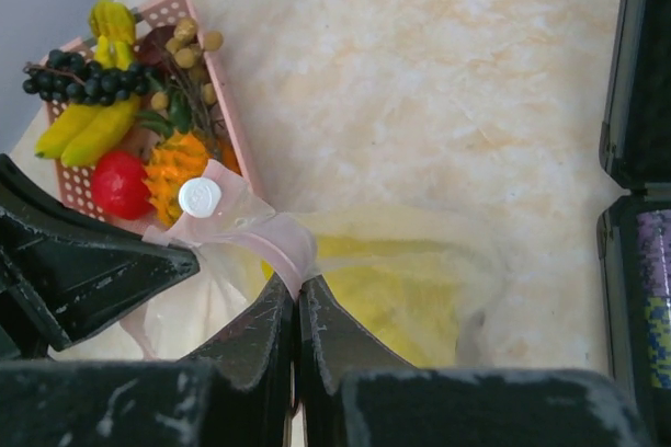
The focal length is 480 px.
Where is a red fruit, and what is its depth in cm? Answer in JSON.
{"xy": [117, 187], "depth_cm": 49.9}
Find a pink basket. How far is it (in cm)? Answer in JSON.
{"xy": [166, 9], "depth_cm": 55.6}
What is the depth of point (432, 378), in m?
0.033
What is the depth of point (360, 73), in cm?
54.8
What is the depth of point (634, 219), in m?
0.387
